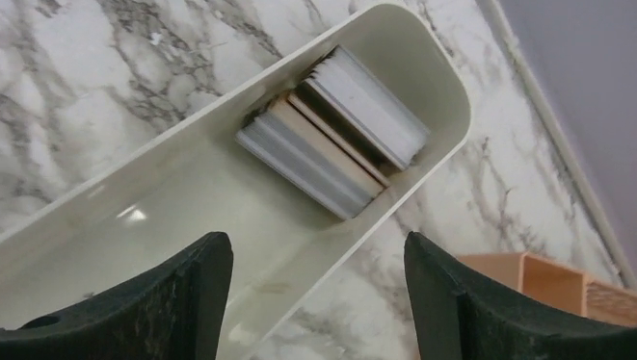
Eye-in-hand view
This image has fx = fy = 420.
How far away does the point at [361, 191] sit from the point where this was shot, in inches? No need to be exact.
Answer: 10
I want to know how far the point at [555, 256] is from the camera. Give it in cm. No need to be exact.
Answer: 40
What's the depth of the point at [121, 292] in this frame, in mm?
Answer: 93
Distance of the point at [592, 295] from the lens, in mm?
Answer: 305
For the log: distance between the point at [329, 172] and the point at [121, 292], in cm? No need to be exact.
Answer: 17
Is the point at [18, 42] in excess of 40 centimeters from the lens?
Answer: No
